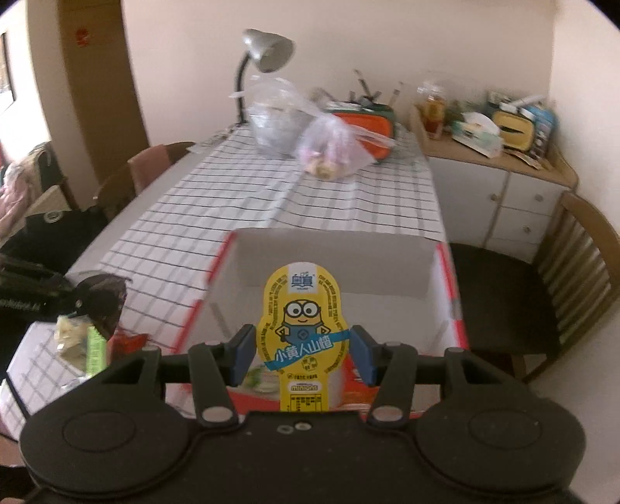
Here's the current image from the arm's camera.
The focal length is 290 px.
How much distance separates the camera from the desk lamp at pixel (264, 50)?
65.3 cm.

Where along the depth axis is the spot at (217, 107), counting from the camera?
107.8 cm.

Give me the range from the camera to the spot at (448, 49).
73.1 cm.

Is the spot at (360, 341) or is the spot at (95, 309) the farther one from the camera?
The spot at (95, 309).

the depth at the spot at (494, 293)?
76.1 cm.

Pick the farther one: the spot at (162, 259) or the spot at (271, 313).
The spot at (162, 259).

